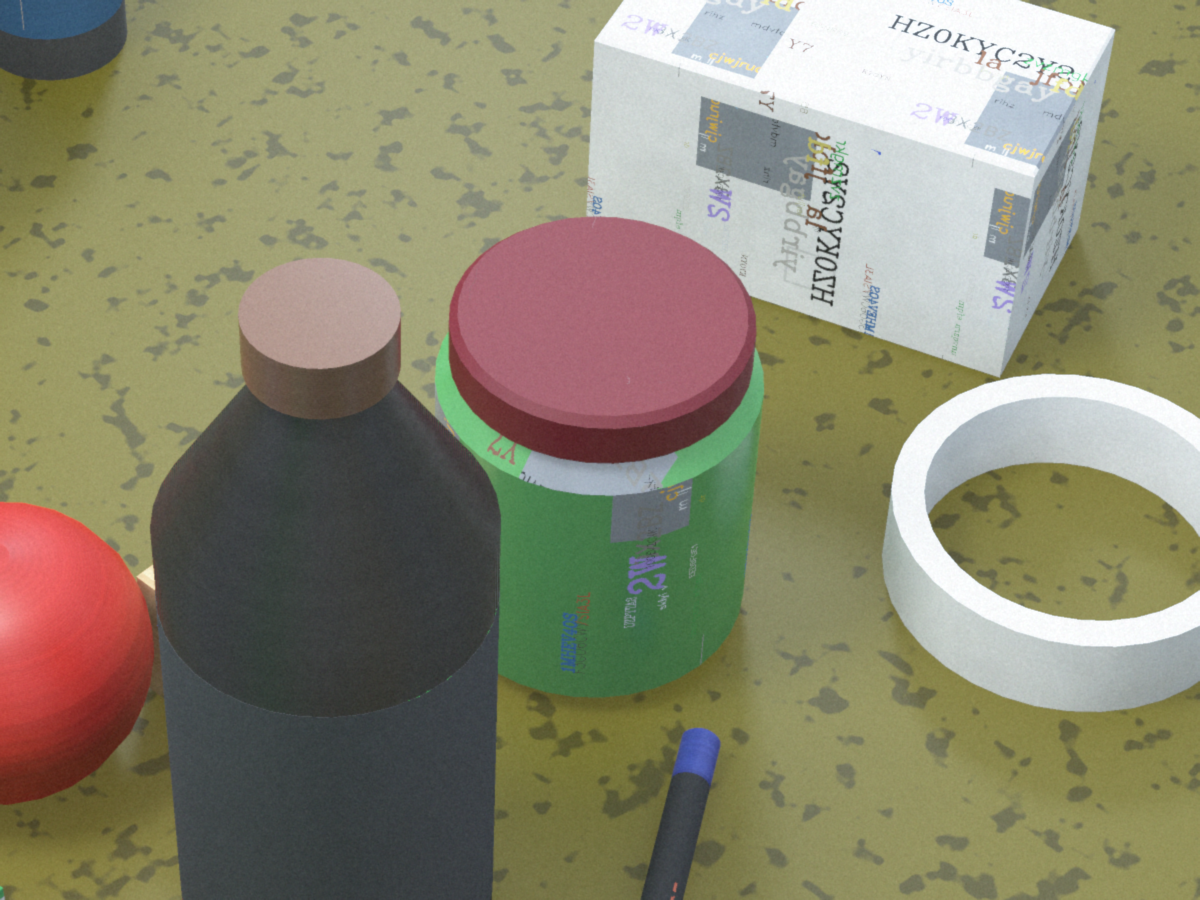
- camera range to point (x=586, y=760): 0.774 meters
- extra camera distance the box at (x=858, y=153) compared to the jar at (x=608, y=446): 0.115 meters
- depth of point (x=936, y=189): 0.836 meters
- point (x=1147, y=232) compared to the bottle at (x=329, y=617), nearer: the bottle at (x=329, y=617)
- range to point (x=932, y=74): 0.846 meters
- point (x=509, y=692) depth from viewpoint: 0.788 meters
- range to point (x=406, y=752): 0.651 meters
